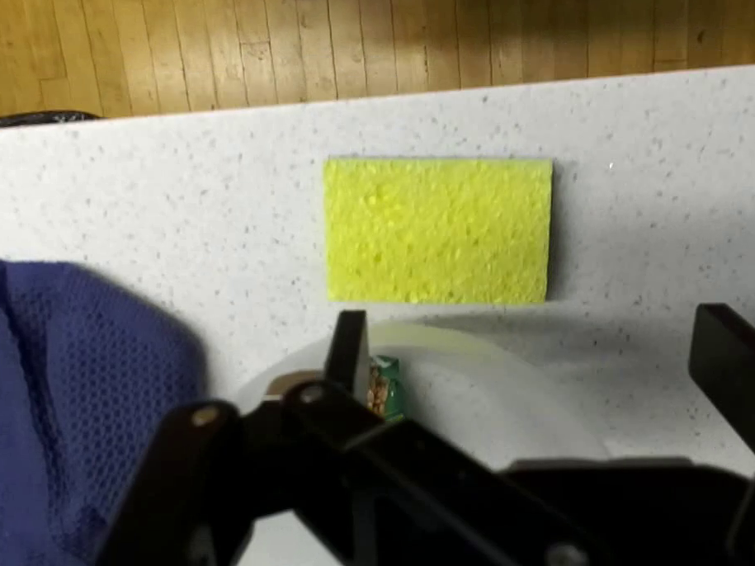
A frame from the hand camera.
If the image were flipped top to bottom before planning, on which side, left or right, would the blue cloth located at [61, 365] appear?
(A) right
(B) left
(B) left
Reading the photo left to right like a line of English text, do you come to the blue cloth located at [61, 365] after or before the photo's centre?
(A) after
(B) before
(B) before
